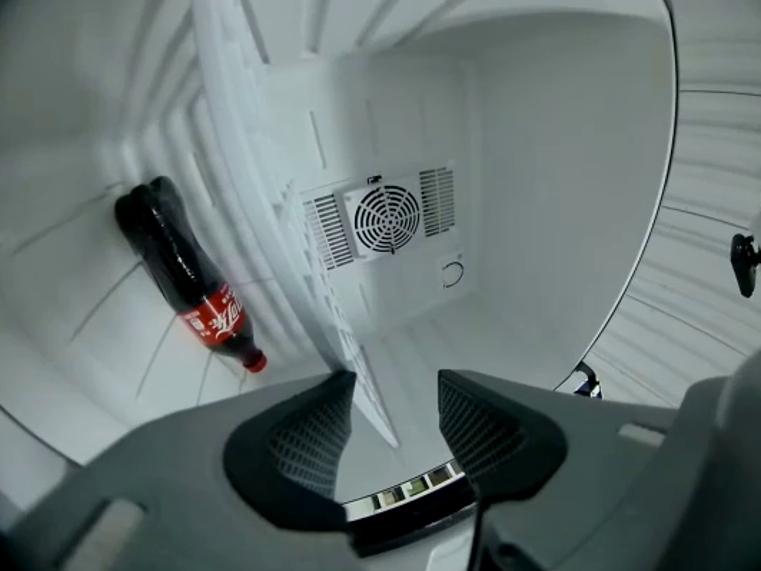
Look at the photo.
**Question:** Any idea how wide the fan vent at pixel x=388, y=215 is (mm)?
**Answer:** Maybe 78 millimetres.

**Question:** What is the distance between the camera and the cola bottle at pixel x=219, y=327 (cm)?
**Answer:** I'd estimate 17.8 centimetres.

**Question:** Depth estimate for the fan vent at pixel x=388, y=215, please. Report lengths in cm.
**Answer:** I'd say 25.0 centimetres.

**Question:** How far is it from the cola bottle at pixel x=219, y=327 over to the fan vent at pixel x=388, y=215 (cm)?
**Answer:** That's roughly 22.0 centimetres.

